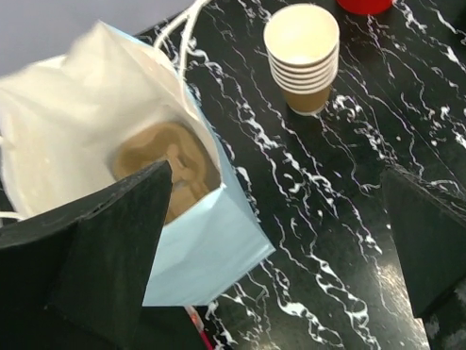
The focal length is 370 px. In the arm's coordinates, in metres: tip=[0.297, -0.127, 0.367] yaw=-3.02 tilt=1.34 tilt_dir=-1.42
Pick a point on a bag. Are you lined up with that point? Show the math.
Bag: at (67, 109)
Going straight down, the gripper lands at: (310, 270)
Offset right in the picture ≈ -0.231 m
Offset up in the picture ≈ 0.129 m
Picture right, in the arm's axes = (cos(yaw), sin(yaw)) = (cos(-3.02), sin(-3.02)) = (-0.993, -0.121)
Picture up, in the arm's axes = (-sin(yaw), cos(yaw)) = (0.121, -0.993)
Move = offset right * picture right + offset up * picture up = -0.231 * (-0.993, -0.121) + 0.129 * (0.121, -0.993) = (0.245, -0.100) m
New position = tip + move = (0.297, -0.127) + (0.245, -0.100) = (0.542, -0.227) m
Distance to move = sqrt(0.245^2 + (-0.100)^2) = 0.265 m
Lined up (within 0.02 m)? 0.265 >= 0.02, so no
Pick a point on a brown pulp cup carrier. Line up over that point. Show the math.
Brown pulp cup carrier: at (170, 141)
Going straight down, the gripper lands at: (310, 270)
Offset right in the picture ≈ -0.180 m
Offset up in the picture ≈ 0.154 m
Picture right, in the arm's axes = (cos(yaw), sin(yaw)) = (cos(-3.02), sin(-3.02)) = (-0.993, -0.121)
Picture up, in the arm's axes = (-sin(yaw), cos(yaw)) = (0.121, -0.993)
Move = offset right * picture right + offset up * picture up = -0.180 * (-0.993, -0.121) + 0.154 * (0.121, -0.993) = (0.197, -0.131) m
New position = tip + move = (0.297, -0.127) + (0.197, -0.131) = (0.494, -0.258) m
Distance to move = sqrt(0.197^2 + (-0.131)^2) = 0.237 m
Lined up already (within 0.02 m)? 0.237 >= 0.02, so no
